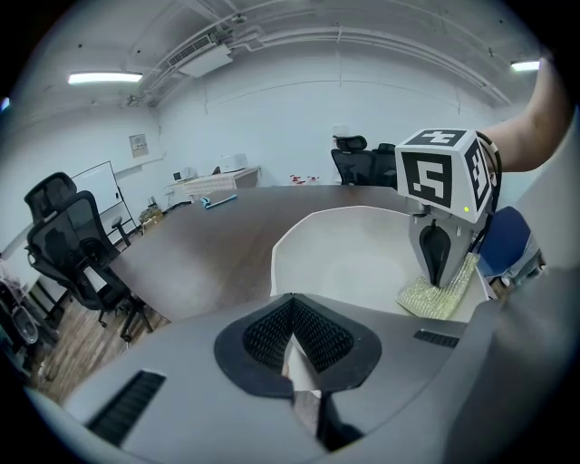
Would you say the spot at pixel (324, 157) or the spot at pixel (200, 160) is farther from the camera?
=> The spot at pixel (200, 160).
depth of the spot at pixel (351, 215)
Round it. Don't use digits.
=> Twenty-seven centimetres.
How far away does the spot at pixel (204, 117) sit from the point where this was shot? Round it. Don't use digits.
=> Two hundred thirty centimetres.
